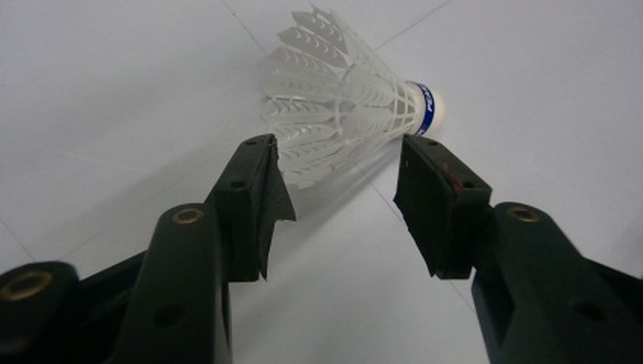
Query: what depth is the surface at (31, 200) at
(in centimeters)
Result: 12 centimeters
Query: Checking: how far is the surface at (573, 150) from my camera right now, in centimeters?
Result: 20 centimeters
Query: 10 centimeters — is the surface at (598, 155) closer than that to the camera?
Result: Nope
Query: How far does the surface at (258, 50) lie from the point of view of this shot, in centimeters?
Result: 15 centimeters
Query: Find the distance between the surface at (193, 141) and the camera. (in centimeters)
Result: 14 centimeters
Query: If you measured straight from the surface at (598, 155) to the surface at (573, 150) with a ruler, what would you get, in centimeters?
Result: 2 centimeters
